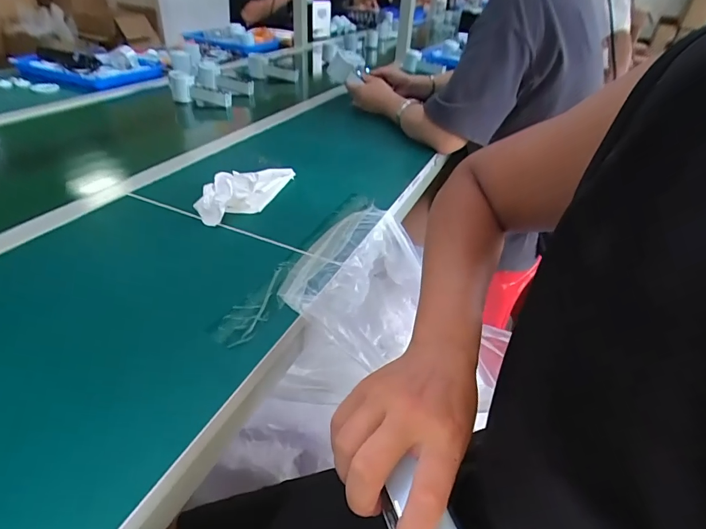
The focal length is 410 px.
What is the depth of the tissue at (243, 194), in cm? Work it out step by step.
Opposite edges: (193, 207), (295, 174)
Real size ≈ 15.8 cm
Size in pixels = √((295 − 193)² + (207 − 174)²) = 107 px
Distance = focal length × real size ÷ size in pixels = 410 × 15.8 ÷ 107 = 60.5 cm
